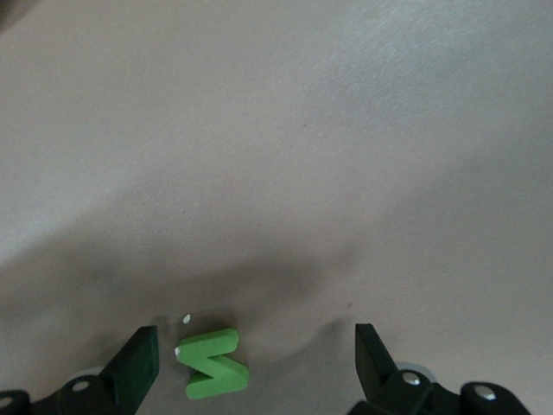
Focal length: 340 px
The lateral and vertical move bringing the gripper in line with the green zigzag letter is 0.7 inches left and 0.9 inches down.
